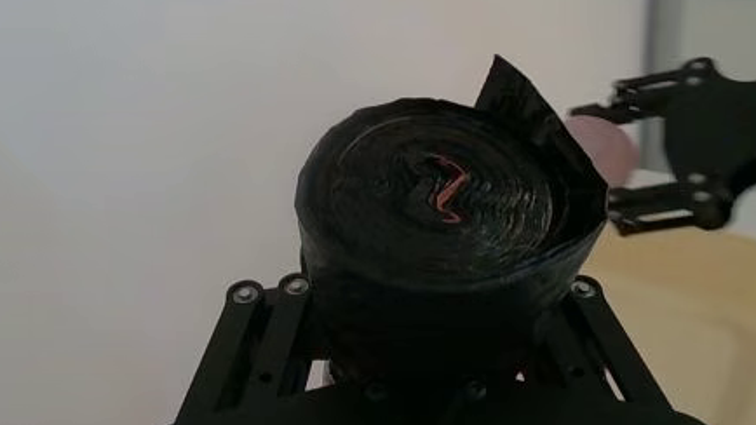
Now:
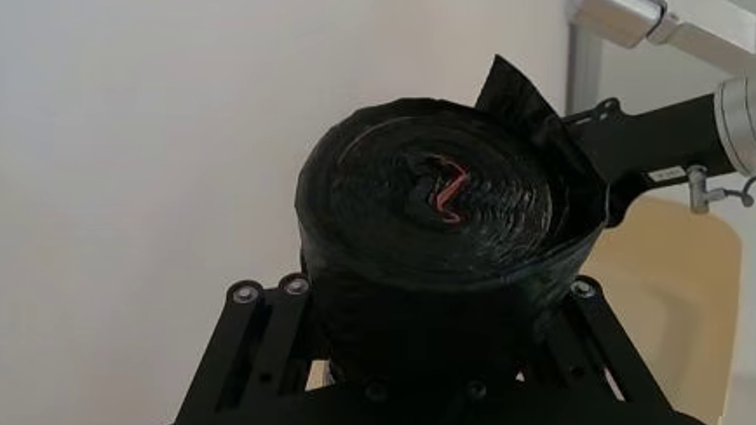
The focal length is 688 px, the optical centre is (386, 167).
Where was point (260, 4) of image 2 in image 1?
[360, 55]
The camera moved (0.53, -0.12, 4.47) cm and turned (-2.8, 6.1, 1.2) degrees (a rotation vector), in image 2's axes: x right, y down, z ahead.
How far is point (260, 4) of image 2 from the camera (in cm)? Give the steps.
Match in image 1: (360, 55)
Lens distortion: small
Corrected for the turn = (360, 55) rotated by (2.8, -6.1, -1.2) degrees = (283, 20)
Parallax in x = 283 − 260 = 23 px
Pixels from centre = 283 − 386 = -103 px
Depth = (focal length × move right − pixels from centre × move ahead) ÷ parallax = (688 × 0.53 − (-103) × 4.47) ÷ 23 = (364.64 − (-460.41)) ÷ 23 = 825.05 ÷ 23 = 35.9 cm
